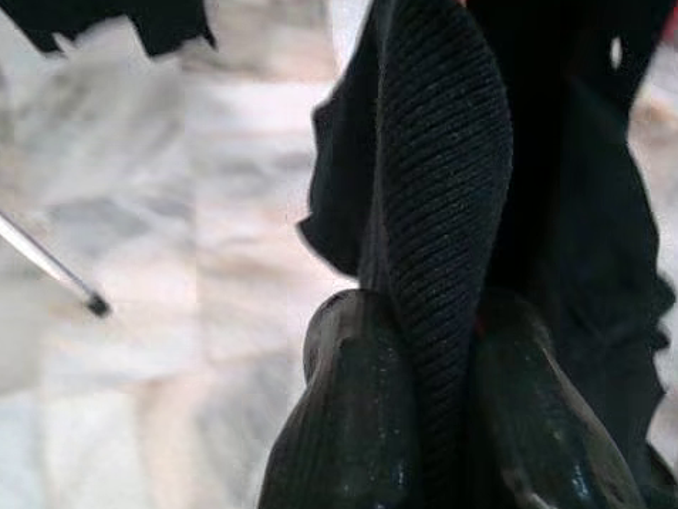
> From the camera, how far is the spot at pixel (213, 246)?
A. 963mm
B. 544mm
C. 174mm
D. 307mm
A
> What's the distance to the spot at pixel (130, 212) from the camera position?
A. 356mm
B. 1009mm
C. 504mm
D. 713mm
B
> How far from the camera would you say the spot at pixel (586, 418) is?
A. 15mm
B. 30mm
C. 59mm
C
